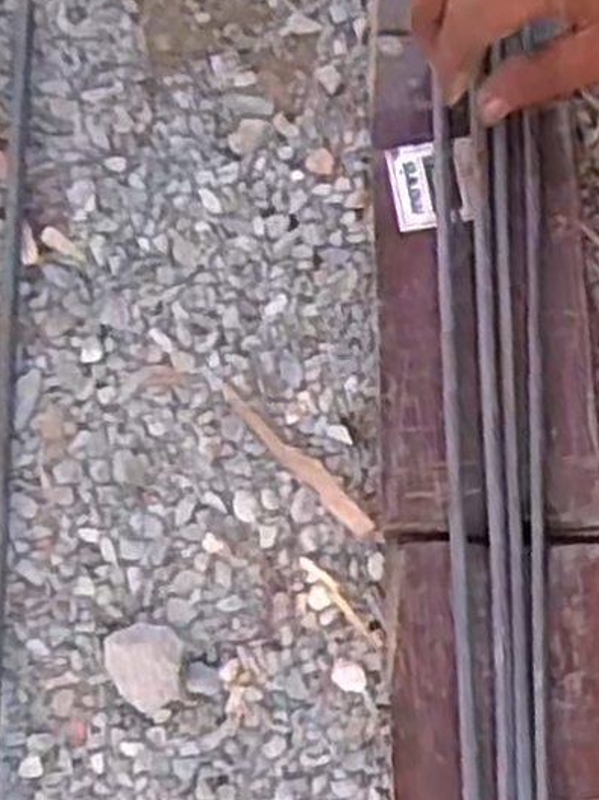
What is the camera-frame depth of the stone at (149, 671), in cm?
45.1
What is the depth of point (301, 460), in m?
0.476
